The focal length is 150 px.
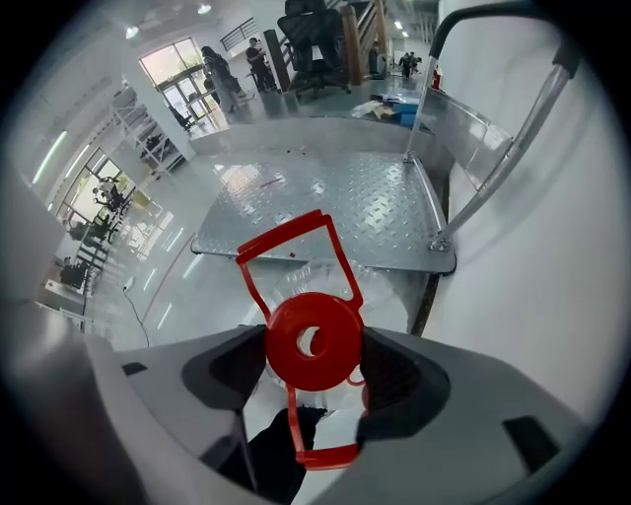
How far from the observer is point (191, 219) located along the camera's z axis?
1.06 metres

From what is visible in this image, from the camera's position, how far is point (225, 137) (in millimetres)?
1353

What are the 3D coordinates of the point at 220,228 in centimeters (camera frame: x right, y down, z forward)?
(-44.3, -12.7, 62.7)

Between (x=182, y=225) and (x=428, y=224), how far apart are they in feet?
5.52

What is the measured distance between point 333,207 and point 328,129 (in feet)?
2.46

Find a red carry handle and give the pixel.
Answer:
[282, 235]

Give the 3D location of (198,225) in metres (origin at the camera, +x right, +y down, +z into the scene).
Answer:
(-0.917, -0.237, 0.995)

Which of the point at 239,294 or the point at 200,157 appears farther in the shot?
the point at 200,157

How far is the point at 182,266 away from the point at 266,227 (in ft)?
2.63

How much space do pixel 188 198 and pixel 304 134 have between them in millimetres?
1317

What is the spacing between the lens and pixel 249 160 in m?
1.28

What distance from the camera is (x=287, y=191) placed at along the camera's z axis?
0.64 m

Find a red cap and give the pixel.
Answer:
(313, 341)

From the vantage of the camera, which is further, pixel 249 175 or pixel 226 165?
pixel 226 165

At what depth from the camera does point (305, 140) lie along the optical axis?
101.5 cm

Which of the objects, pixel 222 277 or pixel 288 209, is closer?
pixel 288 209

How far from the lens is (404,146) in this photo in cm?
69.3

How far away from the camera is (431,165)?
632 mm

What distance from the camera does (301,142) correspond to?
1.04 meters
